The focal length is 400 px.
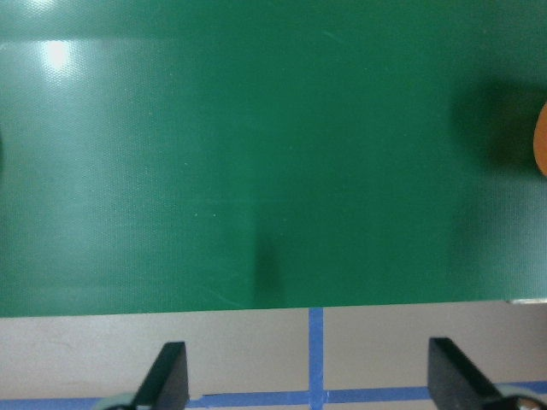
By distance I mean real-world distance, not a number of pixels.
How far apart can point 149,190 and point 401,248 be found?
126 millimetres

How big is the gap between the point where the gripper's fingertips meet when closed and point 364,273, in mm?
54

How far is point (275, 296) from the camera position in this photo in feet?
0.645

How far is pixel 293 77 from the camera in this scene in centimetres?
18.7

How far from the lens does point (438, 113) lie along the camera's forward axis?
0.189 metres

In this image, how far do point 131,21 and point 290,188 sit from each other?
0.107 metres

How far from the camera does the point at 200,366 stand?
0.899 feet

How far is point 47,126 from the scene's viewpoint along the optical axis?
0.188m

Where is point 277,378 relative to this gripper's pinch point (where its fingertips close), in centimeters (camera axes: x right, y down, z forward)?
(-1.0, 6.3, 11.6)

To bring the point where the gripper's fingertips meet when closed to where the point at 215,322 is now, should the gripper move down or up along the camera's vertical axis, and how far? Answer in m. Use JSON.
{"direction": "down", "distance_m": 0.022}

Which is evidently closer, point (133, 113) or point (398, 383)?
point (133, 113)

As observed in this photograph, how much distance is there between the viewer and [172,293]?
196mm

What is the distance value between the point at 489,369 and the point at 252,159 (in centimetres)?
23.0

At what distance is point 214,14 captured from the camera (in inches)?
7.19

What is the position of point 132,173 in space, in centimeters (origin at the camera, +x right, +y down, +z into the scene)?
(-6.9, -1.5, 19.1)

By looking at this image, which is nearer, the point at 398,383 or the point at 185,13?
the point at 185,13

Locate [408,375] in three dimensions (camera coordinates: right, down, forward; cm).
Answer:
(9.3, 11.9, 27.8)

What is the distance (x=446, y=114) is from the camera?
190 mm

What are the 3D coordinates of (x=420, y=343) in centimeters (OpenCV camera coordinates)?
(10.1, 9.6, 27.5)

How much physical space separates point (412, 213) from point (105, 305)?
0.157 metres

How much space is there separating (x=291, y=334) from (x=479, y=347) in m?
0.131

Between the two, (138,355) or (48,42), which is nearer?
(48,42)

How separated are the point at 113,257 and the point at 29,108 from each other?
81mm

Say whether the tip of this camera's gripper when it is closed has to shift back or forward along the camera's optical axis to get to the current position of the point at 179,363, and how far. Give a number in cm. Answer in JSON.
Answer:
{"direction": "back", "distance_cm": 2.5}

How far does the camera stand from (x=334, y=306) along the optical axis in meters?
0.198
